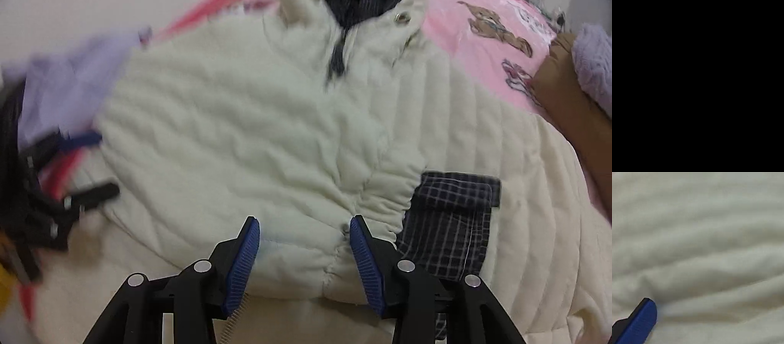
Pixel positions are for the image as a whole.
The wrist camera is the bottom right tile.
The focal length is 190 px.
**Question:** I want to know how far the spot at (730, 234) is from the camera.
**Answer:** Roughly 130 mm.

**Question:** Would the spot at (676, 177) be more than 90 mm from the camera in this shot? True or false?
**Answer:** True.

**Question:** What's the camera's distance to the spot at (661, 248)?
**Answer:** Roughly 128 mm.

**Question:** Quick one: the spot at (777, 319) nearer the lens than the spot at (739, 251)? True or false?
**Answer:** True.

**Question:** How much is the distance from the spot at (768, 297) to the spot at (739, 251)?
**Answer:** Roughly 36 mm.

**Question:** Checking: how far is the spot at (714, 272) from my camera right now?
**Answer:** Roughly 118 mm.

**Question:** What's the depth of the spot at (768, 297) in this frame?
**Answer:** Roughly 111 mm.

